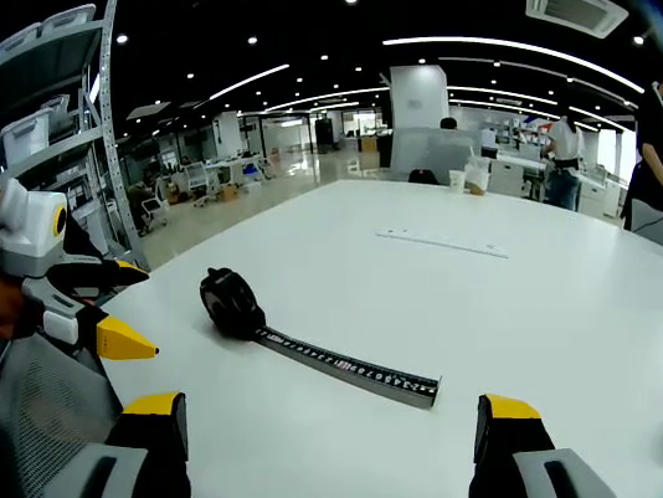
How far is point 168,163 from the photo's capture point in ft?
14.768

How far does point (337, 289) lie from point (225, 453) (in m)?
0.286

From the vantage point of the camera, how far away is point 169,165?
14.825 ft

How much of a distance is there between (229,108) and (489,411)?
6.053 metres

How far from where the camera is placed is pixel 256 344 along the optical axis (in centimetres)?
31.0

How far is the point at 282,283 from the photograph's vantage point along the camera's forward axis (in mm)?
437

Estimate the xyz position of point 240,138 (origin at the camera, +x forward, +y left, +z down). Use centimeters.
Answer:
(504.9, 193.8, -239.1)

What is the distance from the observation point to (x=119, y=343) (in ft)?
0.400

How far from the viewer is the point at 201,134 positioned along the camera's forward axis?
4842mm

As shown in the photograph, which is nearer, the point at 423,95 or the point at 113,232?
the point at 113,232

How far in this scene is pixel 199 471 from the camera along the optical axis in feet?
0.496

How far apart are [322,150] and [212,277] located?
5008 millimetres

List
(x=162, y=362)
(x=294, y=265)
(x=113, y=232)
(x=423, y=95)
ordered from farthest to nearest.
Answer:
(x=423, y=95), (x=113, y=232), (x=294, y=265), (x=162, y=362)

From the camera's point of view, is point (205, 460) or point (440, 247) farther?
point (440, 247)

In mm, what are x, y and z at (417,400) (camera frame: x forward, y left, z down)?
(212, -83, 144)

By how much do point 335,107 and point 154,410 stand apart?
224.71 inches

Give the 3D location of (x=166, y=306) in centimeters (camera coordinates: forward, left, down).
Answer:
(40.4, 30.0, 9.9)

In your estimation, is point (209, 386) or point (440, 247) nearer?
point (209, 386)

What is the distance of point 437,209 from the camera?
0.736 meters

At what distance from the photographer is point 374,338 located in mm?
305

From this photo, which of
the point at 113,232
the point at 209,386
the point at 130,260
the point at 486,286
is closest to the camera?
the point at 209,386

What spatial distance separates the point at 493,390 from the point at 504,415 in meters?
0.195

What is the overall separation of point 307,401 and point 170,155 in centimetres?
584.0
